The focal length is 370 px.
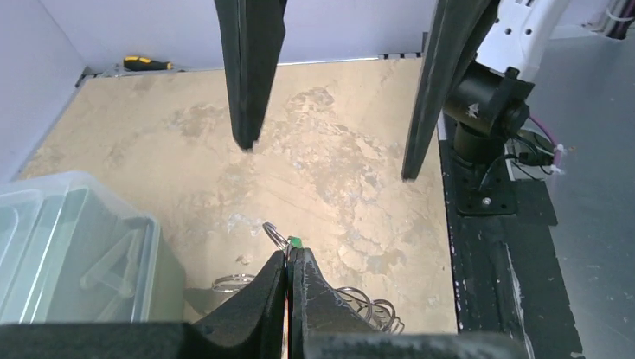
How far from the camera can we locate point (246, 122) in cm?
12.1

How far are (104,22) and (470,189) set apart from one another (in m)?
0.763

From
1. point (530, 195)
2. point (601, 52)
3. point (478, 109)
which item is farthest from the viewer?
point (601, 52)

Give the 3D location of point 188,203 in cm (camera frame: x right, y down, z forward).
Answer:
(-19.1, 3.6, 54.5)

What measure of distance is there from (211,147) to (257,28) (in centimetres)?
51.8

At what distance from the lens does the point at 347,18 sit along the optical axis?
2.271 feet

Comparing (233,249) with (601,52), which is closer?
(233,249)

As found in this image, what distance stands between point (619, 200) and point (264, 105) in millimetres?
496

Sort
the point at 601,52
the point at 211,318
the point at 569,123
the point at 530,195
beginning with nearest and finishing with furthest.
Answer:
the point at 211,318, the point at 530,195, the point at 569,123, the point at 601,52

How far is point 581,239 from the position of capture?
1.384ft

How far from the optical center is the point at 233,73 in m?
0.115

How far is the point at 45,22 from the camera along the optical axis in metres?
0.737

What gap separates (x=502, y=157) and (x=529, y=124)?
0.332 feet

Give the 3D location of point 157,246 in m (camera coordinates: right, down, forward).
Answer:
(-0.165, 0.069, 0.377)

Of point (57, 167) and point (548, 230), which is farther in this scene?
point (57, 167)

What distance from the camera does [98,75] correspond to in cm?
81.0

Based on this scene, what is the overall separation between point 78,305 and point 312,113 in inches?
17.37

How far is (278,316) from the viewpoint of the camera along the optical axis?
0.095 meters

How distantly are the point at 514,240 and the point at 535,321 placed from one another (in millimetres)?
93

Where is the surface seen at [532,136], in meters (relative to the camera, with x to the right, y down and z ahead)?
(0.295, -0.059, 0.512)

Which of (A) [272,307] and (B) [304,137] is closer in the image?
(A) [272,307]

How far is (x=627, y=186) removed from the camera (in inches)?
17.88

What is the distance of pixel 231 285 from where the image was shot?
456mm
